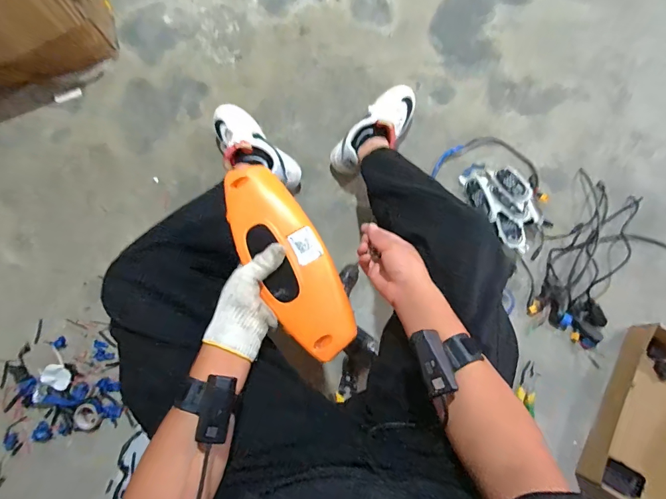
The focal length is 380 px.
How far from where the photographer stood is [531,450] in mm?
373

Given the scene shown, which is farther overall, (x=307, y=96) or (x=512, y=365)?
(x=307, y=96)

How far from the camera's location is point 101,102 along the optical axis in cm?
99.8

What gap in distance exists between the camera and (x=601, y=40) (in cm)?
113.5

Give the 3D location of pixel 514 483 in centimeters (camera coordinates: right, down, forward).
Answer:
(17.6, 22.6, 36.4)

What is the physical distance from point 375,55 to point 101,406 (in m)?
1.105

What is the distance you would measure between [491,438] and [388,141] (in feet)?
2.095

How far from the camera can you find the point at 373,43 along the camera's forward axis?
3.457ft

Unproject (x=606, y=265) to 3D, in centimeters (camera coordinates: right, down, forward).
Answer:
(66.2, 3.8, 91.0)

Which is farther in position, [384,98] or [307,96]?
[307,96]

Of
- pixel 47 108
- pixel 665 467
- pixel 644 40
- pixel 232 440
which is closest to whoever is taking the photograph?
pixel 232 440

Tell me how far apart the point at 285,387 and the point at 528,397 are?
0.610m

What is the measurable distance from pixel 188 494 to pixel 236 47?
107.0 centimetres

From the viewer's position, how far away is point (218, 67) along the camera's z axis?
104.3cm

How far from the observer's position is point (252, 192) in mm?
537

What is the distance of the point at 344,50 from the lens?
1.037 meters

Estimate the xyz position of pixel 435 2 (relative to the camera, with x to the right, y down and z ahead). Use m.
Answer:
(0.303, -0.726, 1.107)

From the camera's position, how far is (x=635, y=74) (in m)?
1.120

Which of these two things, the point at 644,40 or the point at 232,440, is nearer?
the point at 232,440

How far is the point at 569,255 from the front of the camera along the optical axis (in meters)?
0.916

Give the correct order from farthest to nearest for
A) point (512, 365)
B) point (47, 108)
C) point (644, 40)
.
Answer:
1. point (644, 40)
2. point (47, 108)
3. point (512, 365)

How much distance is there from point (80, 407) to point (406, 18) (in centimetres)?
129.1

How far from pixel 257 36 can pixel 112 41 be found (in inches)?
15.84
